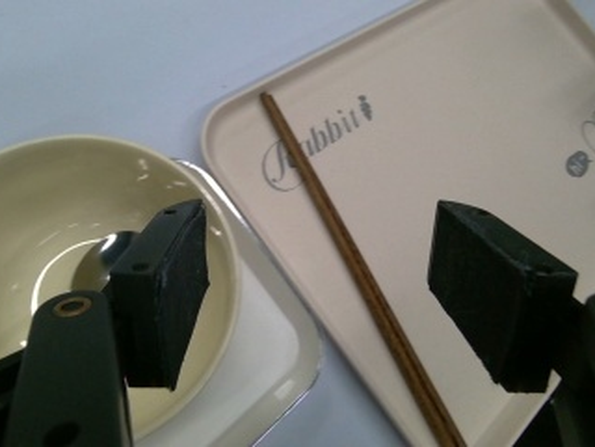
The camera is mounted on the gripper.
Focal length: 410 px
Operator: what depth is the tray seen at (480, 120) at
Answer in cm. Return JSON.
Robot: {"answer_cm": 32.4}
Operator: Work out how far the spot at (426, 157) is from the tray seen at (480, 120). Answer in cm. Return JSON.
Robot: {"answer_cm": 6.7}
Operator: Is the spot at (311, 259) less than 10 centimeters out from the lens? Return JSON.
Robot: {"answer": false}
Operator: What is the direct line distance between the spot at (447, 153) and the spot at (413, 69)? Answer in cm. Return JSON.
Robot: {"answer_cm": 7.2}
